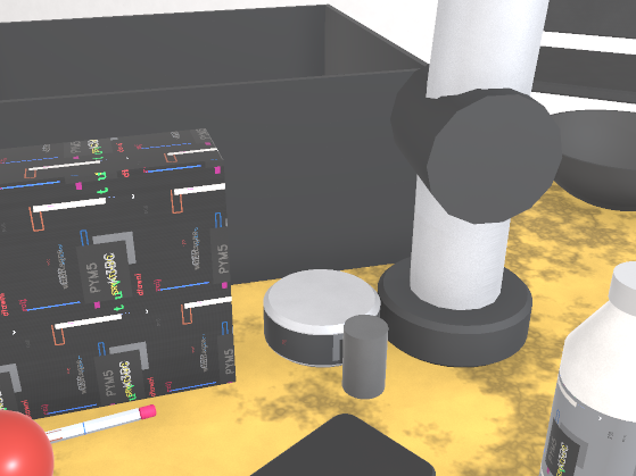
**Question:** Does the camera see the point at column 134, row 342 at a greater distance than the bowl at column 635, row 151? Write 1 for yes and 0 for no.
**Answer:** 0

**Question:** Need the closer of the point at column 364, row 186 and the can at column 314, row 315 to the camera.
**Answer:** the can at column 314, row 315

**Question:** Of the point at column 552, row 27 and the pencil at column 101, row 424, which sits deeper in the scene?
**Answer:** the point at column 552, row 27

